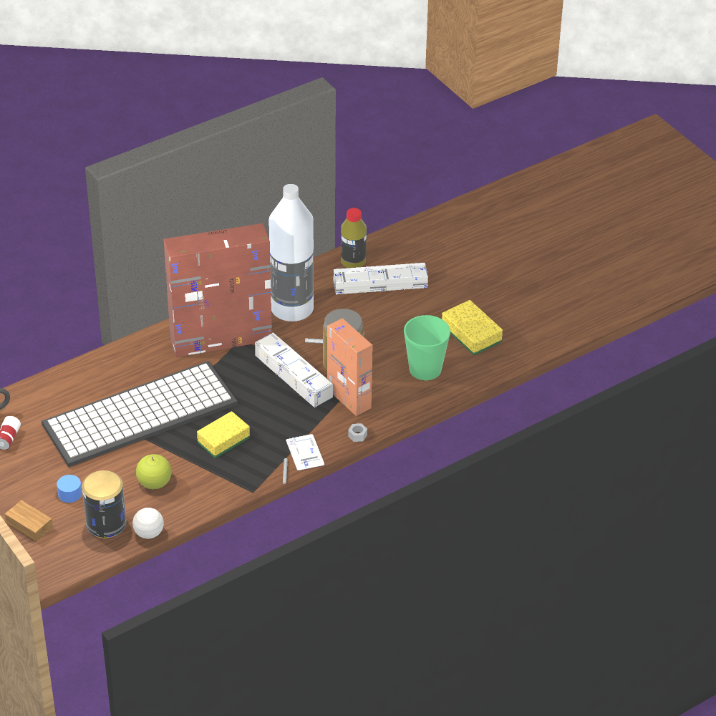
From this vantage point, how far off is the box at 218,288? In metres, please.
4.2m
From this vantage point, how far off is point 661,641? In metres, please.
4.6m
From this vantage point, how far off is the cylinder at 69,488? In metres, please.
4.0m
